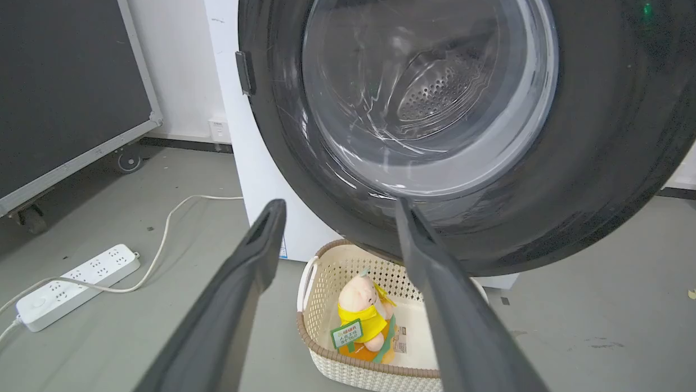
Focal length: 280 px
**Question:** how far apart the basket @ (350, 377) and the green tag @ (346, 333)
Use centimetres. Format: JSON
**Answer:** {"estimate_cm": 6.9}

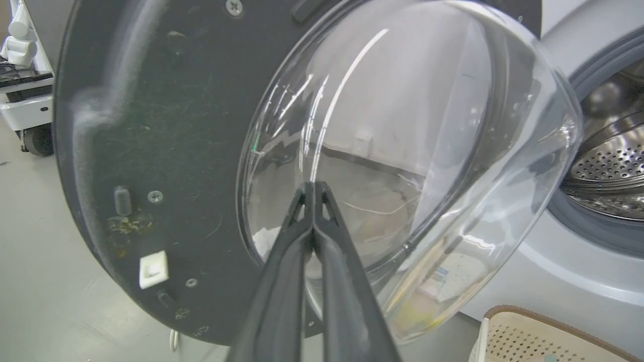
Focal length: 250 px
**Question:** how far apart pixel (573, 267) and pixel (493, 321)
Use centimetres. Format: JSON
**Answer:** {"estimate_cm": 17.7}

